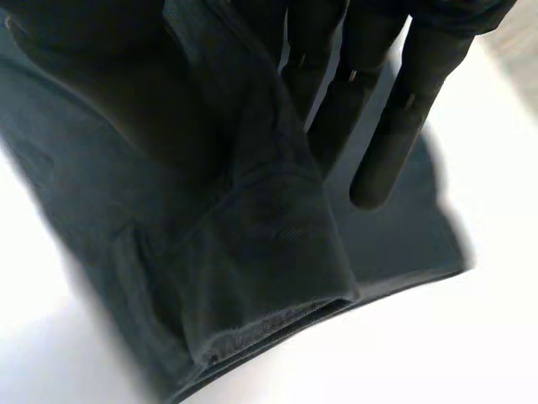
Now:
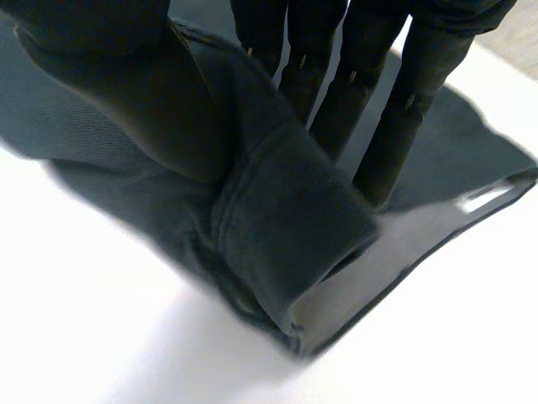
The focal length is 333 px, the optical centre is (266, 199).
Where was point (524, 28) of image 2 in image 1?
out of view
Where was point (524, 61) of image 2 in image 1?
out of view
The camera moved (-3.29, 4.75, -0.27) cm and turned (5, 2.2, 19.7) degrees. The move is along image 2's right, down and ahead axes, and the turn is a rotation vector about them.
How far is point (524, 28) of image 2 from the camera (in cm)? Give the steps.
In image 1: out of view, so can't triangulate
Estimated depth ≈ 54.0 cm
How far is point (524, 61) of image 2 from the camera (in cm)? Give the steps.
In image 1: out of view, so can't triangulate
Estimated depth ≈ 55.5 cm
